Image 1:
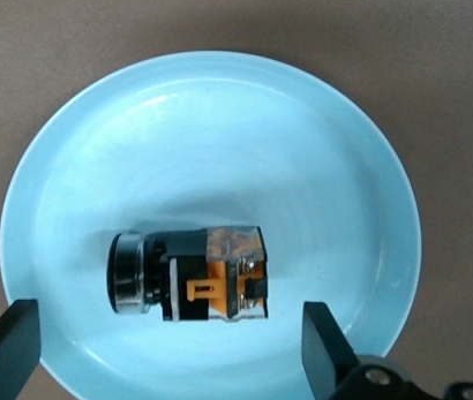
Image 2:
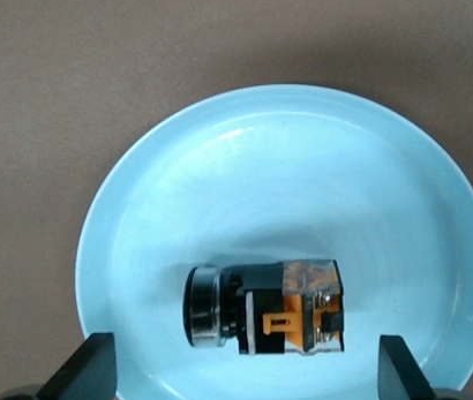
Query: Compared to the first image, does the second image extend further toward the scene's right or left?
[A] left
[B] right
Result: [A]
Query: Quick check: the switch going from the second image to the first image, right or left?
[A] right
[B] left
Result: [B]
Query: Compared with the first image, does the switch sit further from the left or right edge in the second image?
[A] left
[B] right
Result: [A]
